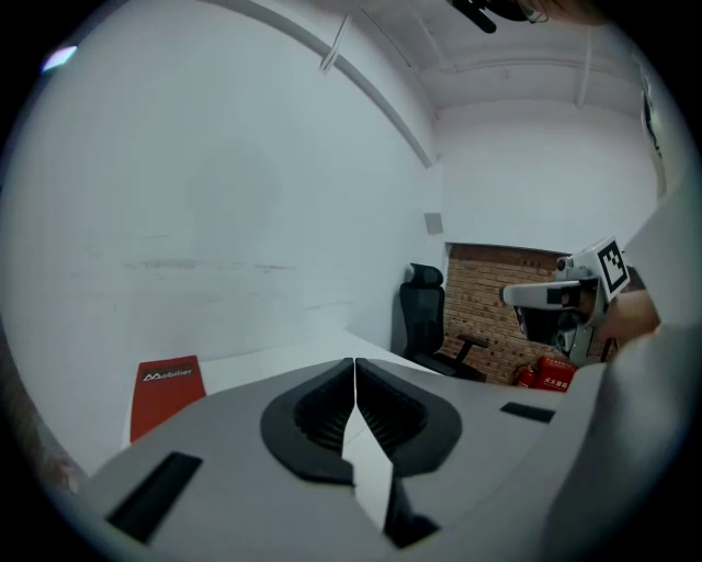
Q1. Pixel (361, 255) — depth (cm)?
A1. Maybe 78.9 centimeters.

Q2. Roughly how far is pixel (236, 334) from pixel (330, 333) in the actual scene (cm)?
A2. 38.9 centimeters

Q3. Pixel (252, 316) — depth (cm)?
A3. Roughly 46.6 centimeters from the viewpoint.

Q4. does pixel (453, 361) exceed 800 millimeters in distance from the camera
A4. Yep

